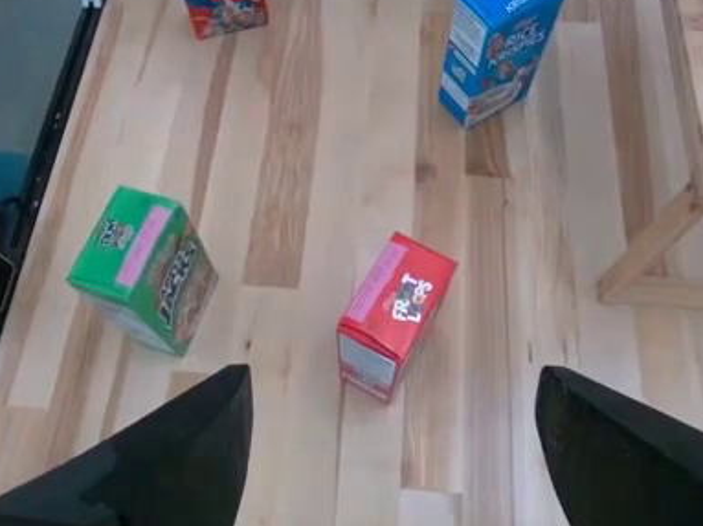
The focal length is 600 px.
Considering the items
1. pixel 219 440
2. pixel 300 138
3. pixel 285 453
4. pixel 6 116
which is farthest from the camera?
pixel 6 116

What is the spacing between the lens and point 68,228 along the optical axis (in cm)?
50.3

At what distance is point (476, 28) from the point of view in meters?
0.447

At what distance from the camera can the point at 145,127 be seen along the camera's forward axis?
1.801 feet

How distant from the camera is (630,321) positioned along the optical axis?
0.465 m

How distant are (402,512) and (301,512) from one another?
0.230ft

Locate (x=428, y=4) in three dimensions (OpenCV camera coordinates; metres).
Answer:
(0.078, -0.263, 0.615)

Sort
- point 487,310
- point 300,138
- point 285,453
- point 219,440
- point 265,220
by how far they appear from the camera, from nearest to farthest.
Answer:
1. point 219,440
2. point 285,453
3. point 487,310
4. point 265,220
5. point 300,138

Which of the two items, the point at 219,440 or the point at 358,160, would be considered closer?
the point at 219,440

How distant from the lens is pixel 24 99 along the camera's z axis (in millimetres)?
1665

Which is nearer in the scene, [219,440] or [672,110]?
[219,440]

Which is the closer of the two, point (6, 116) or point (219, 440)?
point (219, 440)

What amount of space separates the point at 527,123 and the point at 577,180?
71 millimetres

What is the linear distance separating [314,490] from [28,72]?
1.739 meters

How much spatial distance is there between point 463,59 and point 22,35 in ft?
5.764

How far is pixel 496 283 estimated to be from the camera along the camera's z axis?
1.574ft

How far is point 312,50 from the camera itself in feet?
1.931

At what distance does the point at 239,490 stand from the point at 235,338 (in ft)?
1.220

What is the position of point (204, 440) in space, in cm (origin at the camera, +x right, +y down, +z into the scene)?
(-1.9, 2.4, 7.7)

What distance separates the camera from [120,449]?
69 millimetres

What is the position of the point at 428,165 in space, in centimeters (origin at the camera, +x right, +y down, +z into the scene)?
(6.8, -8.6, 52.9)

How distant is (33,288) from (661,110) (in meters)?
0.577

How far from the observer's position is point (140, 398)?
43.8 cm
